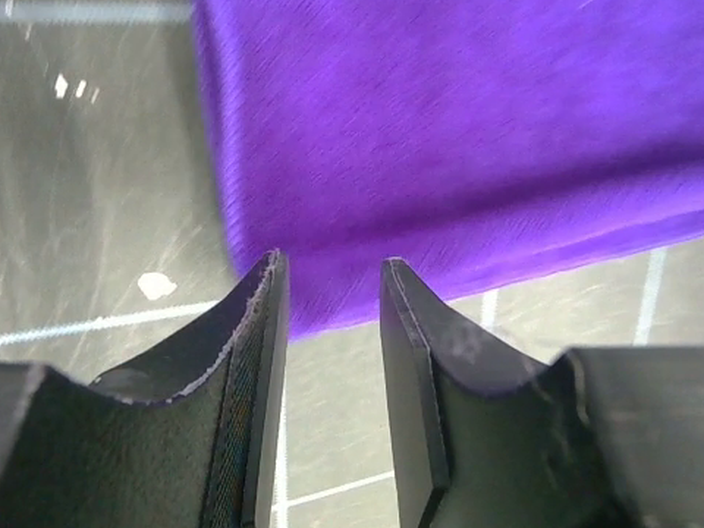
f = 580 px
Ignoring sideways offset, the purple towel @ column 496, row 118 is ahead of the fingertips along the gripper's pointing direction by 9 centimetres.
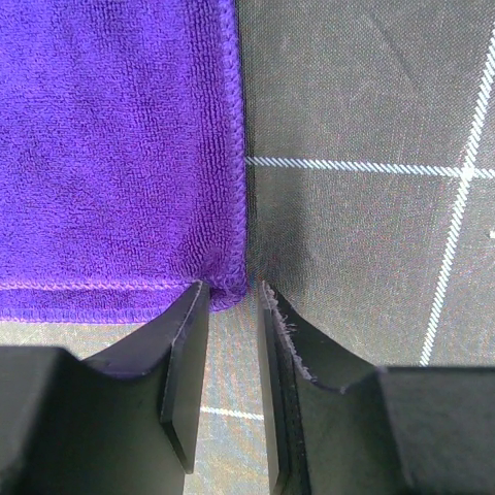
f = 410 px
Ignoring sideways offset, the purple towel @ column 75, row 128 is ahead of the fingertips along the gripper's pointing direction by 4 centimetres.
